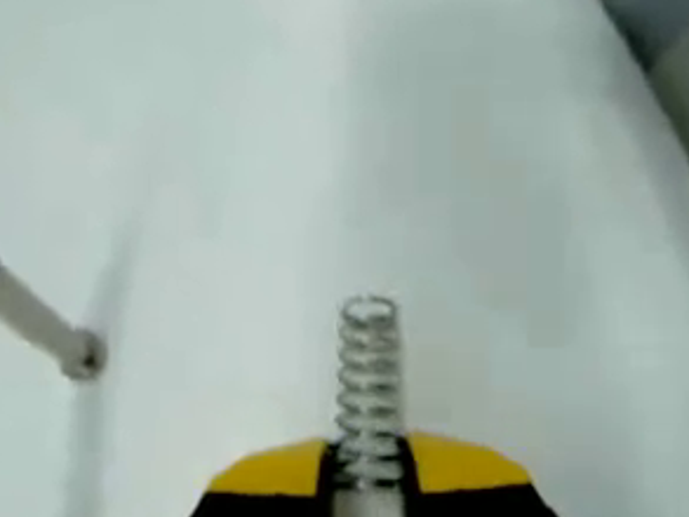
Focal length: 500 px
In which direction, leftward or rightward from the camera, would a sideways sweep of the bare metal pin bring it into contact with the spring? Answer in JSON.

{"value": "rightward"}

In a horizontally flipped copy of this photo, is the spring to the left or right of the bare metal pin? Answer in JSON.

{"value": "left"}

